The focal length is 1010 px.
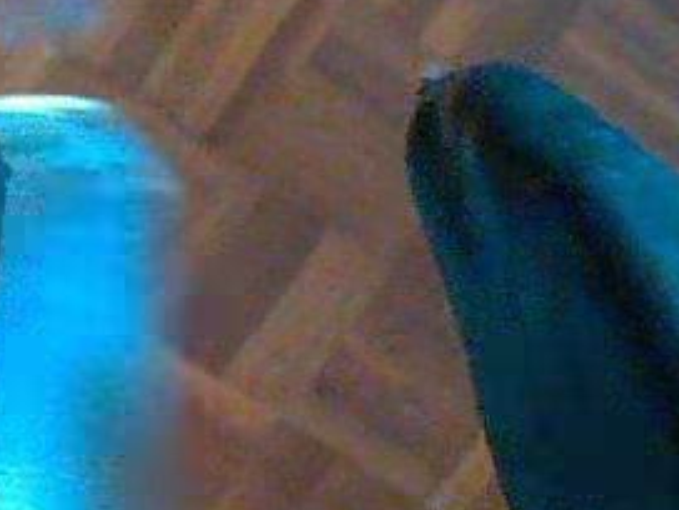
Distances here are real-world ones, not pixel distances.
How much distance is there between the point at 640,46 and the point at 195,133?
0.309 metres

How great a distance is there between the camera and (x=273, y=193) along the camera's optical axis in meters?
0.677

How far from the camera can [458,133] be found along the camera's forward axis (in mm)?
91

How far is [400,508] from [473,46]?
34.1cm

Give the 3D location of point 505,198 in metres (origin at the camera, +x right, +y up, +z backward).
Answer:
(0.013, 0.004, -0.080)

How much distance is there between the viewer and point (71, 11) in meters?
0.610

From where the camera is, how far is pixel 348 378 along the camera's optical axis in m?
0.731

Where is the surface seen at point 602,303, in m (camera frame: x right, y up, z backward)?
(0.016, -0.003, -0.067)

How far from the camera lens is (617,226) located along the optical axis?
0.068 meters

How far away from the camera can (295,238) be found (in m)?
0.690

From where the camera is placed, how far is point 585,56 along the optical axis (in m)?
0.703

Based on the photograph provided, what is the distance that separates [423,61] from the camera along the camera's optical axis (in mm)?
676

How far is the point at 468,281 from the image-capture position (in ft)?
0.294

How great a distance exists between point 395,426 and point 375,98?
0.240m

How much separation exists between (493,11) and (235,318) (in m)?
0.269

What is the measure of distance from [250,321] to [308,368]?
0.056 metres

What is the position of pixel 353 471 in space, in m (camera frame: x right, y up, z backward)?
(0.007, -0.157, -0.753)
